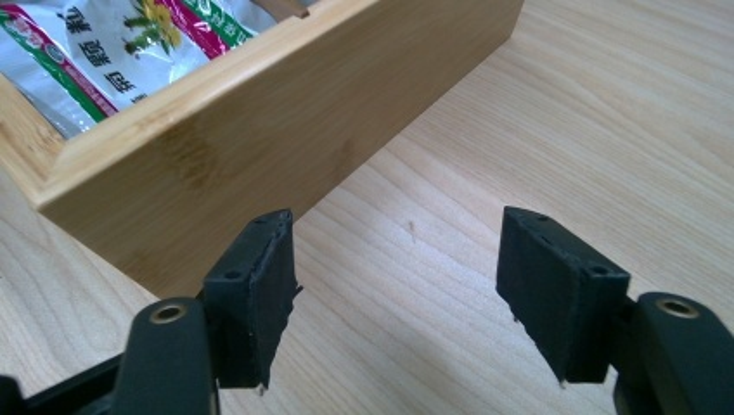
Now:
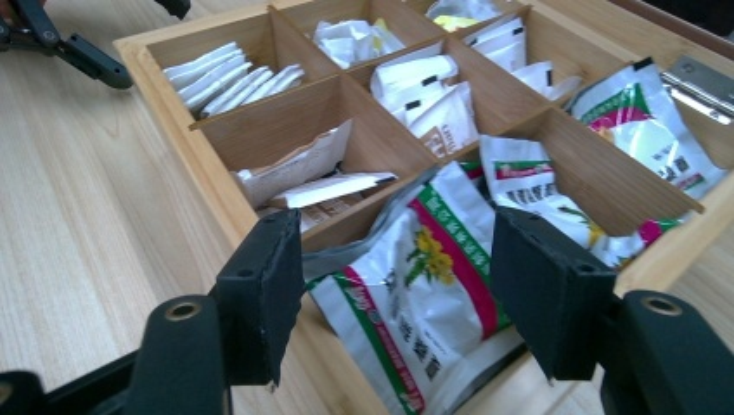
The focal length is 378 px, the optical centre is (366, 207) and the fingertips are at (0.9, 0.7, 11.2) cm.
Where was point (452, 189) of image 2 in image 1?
out of view
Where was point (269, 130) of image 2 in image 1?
out of view
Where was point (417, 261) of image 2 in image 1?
[147, 31]
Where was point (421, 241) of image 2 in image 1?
[148, 9]
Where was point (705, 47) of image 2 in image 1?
out of view
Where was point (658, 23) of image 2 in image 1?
out of view
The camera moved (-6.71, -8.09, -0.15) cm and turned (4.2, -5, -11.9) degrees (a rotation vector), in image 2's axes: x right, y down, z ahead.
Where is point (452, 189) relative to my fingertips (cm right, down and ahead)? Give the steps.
Match in image 1: out of view, so can't triangulate
Depth ≈ 12.7 cm
Right of the camera = (x - centre x) × depth / focal length = (452 - 366) × 12.7 / 378 = 2.9 cm
Down from the camera = (y - centre y) × depth / focal length = (189 - 207) × 12.7 / 378 = -0.6 cm
From the fingertips = (right, down, depth) - fingertips = (2.9, -0.6, 12.7) - (0.9, 0.7, 11.2) = (2.0, -1.3, 1.5) cm
Between the fingers? no
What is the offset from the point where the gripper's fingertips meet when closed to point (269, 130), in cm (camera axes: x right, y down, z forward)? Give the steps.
Match in image 1: out of view, so can't triangulate
Depth ≈ 17.2 cm
Right of the camera = (x - centre x) × depth / focal length = (269 - 366) × 17.2 / 378 = -4.4 cm
Down from the camera = (y - centre y) × depth / focal length = (130 - 207) × 17.2 / 378 = -3.5 cm
From the fingertips = (right, down, depth) - fingertips = (-4.4, -3.5, 17.2) - (0.9, 0.7, 11.2) = (-5.3, -4.2, 6.0) cm
Between the fingers? no
